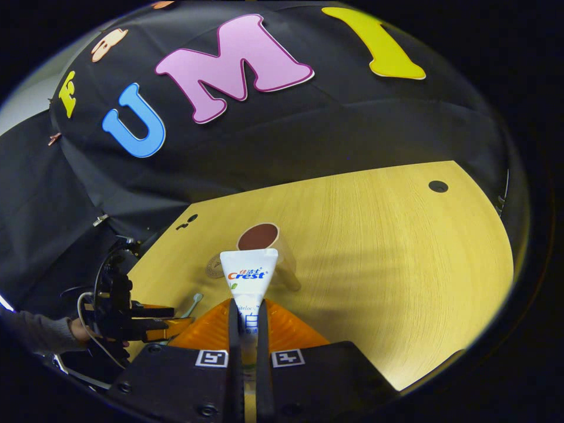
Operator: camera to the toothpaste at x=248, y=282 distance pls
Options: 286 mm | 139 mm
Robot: 139 mm
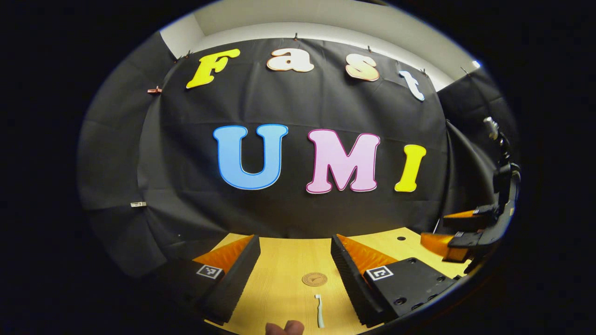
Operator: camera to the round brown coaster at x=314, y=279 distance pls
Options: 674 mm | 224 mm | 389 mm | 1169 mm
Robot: 389 mm
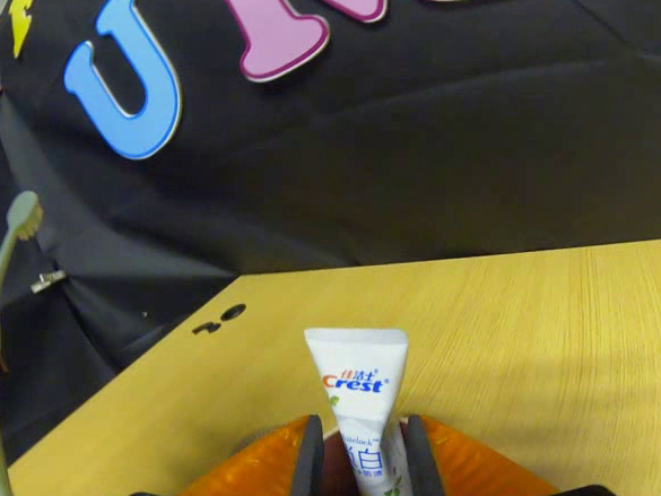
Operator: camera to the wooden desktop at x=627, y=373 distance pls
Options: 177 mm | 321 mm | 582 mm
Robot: 177 mm
